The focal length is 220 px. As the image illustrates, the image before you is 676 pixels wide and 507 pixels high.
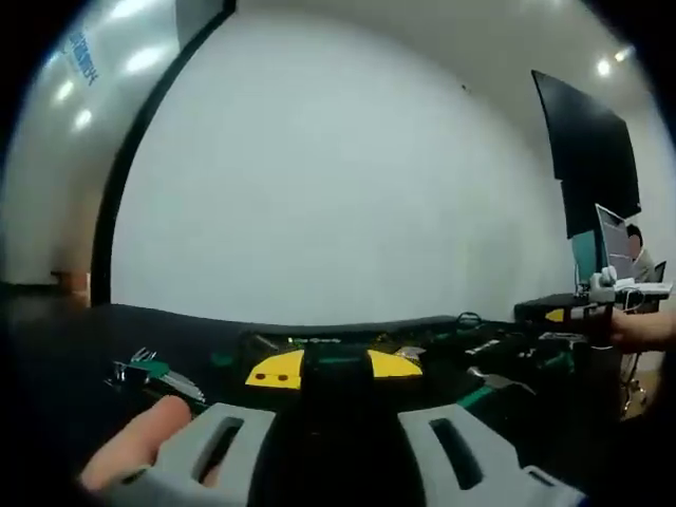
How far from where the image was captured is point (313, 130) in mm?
684

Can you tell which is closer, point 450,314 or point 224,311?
point 224,311

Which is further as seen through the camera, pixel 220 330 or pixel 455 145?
pixel 455 145

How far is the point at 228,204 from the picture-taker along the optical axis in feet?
1.87

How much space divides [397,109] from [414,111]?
110mm

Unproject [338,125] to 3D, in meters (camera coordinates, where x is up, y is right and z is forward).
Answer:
(0.468, -0.015, 0.722)

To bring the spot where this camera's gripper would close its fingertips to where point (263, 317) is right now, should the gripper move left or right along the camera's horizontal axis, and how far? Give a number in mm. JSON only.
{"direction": "left", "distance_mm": 219}

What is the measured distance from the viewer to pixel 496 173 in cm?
110.1

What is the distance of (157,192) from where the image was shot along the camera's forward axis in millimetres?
480

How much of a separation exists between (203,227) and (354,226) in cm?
46.0

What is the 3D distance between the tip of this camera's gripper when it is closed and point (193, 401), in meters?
0.16

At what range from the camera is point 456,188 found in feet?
3.02

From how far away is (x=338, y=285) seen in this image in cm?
67.4

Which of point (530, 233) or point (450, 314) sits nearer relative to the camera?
point (450, 314)

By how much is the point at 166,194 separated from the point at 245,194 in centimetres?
25.8

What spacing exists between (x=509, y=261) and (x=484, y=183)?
48.8 cm

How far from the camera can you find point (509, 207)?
3.682 feet

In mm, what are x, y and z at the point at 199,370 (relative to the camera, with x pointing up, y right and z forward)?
(-148, -182, 212)

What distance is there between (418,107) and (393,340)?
42.24 inches

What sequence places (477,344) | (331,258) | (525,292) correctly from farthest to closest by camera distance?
(525,292)
(331,258)
(477,344)

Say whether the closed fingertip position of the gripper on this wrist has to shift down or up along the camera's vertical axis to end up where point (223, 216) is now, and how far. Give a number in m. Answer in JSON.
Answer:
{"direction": "up", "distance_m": 0.156}

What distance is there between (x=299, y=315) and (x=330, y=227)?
0.28 meters

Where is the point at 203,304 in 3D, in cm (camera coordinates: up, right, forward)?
(-14.1, -38.5, 52.1)

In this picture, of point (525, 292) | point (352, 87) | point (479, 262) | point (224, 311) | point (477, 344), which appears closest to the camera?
point (477, 344)

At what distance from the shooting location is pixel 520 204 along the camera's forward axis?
1.20 meters

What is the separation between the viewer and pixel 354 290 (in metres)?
0.69

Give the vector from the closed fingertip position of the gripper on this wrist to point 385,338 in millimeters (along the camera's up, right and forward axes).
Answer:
(-104, 79, 257)
